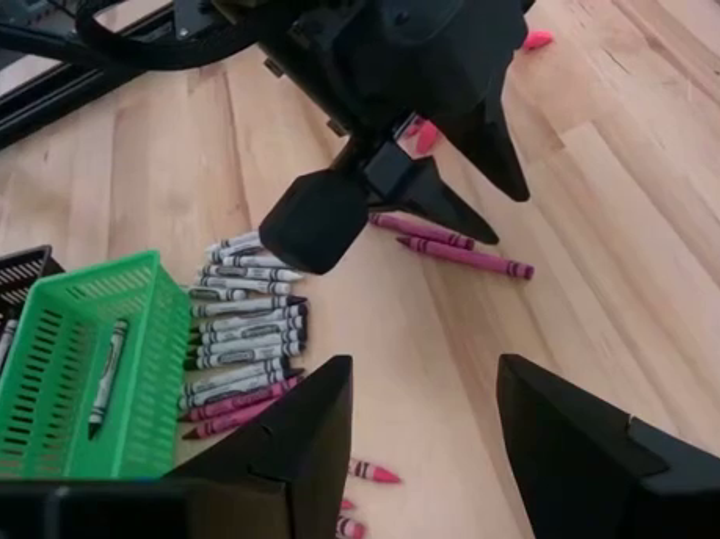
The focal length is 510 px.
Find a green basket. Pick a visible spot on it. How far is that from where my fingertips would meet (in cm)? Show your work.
Where the fingertips would meet: at (430, 372), depth ≈ 10.9 cm
Green basket: at (35, 445), depth ≈ 33.7 cm
Ahead = object depth - fingertip depth = 33.7 - 10.9 = 22.8 cm
Right of the fingertips ≈ -24.1 cm
Down from the fingertips ≈ 8.9 cm
Total distance = √(ahead² + right² + down²) = √(22.8² + (-24.1)² + 8.9²) = 34.3 cm
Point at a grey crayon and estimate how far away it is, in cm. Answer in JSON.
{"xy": [226, 323], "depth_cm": 35.5}
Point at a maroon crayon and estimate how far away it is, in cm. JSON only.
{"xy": [491, 264], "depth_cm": 31.0}
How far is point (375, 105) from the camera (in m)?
0.219
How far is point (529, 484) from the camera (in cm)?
9.0
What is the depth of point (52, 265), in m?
0.392
